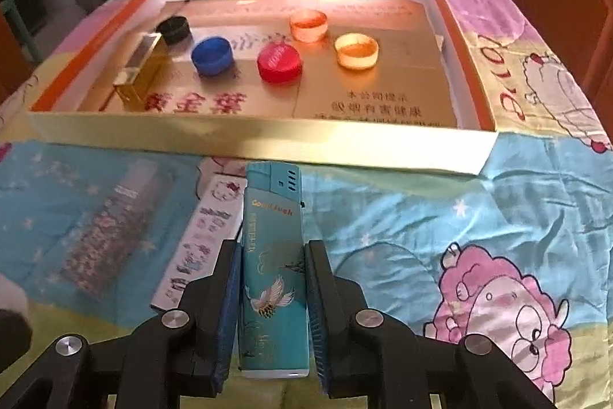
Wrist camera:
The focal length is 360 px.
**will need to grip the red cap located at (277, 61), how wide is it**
Around 3.0 centimeters across.

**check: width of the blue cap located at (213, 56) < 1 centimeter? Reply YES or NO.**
NO

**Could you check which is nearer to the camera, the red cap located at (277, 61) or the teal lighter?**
Closer: the teal lighter

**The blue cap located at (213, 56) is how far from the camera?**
It's roughly 24.7 centimeters from the lens.

